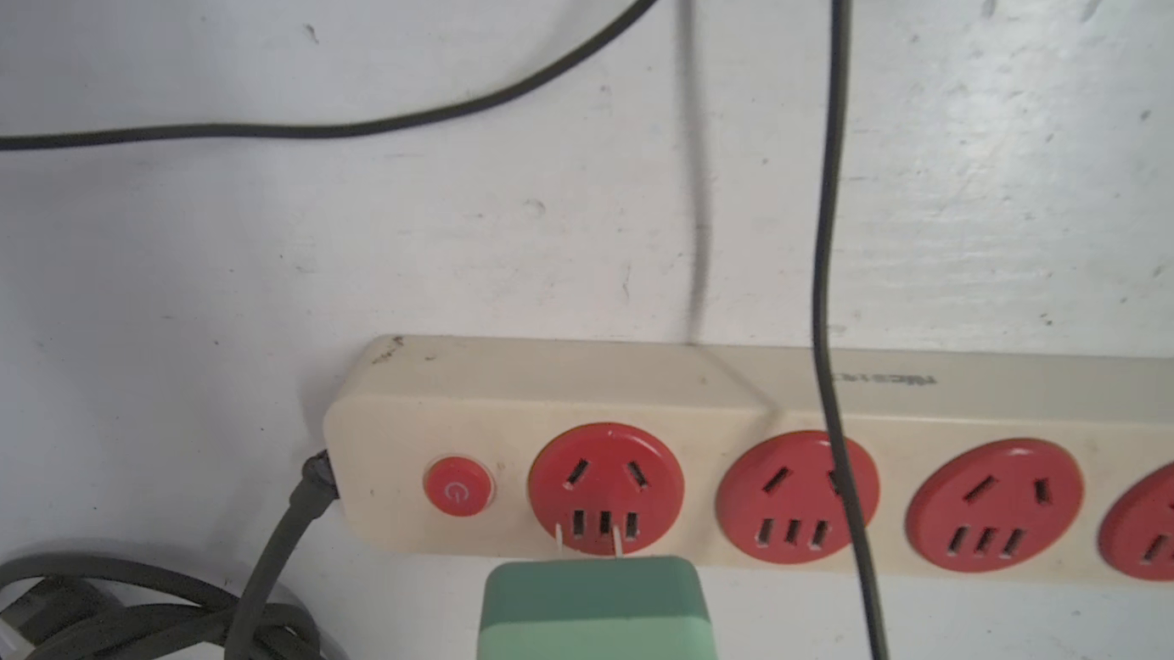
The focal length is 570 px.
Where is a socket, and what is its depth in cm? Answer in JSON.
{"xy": [606, 490], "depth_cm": 13.3}
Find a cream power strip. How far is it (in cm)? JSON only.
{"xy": [836, 388], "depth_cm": 13.1}
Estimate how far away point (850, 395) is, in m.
0.129
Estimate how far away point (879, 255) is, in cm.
13.3
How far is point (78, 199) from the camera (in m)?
0.141
